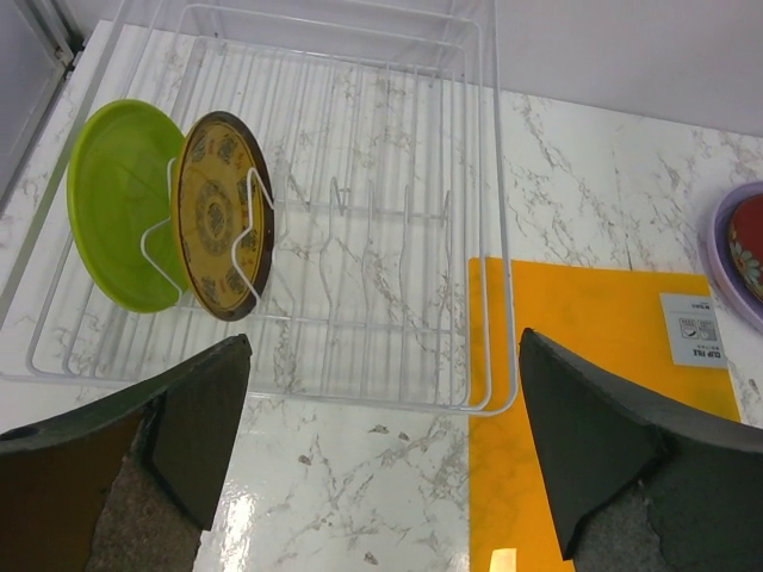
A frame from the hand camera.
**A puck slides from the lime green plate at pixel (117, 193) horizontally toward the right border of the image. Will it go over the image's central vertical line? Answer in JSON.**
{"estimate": "yes"}

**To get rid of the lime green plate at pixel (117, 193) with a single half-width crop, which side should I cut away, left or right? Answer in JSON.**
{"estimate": "left"}

